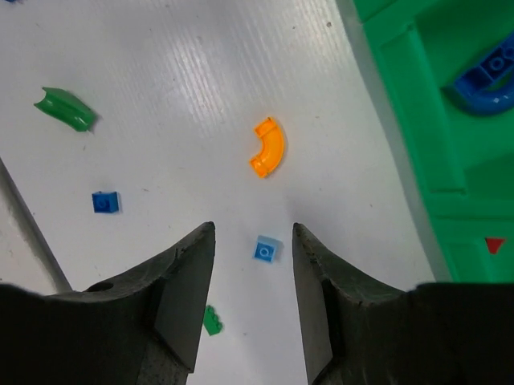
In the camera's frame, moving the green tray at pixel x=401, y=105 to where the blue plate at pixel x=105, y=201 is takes 8.0 inches left, 2.2 inches down and 2.7 inches forward.
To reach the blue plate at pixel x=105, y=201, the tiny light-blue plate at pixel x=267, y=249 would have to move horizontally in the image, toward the left.
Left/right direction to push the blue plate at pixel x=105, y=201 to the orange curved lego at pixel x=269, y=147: right.
